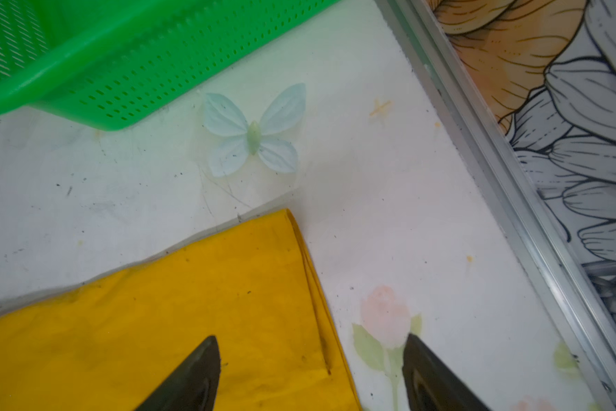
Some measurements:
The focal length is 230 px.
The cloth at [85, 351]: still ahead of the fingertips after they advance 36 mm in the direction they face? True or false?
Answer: True
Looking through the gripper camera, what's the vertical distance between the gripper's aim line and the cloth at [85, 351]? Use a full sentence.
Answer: Viewed through the wrist-mounted camera, the cloth at [85, 351] is displaced vertically from the gripper's boresight by 97 mm down.
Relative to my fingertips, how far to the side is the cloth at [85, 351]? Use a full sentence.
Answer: The off-center distance of the cloth at [85, 351] from the gripper centerline is 190 mm to the left.
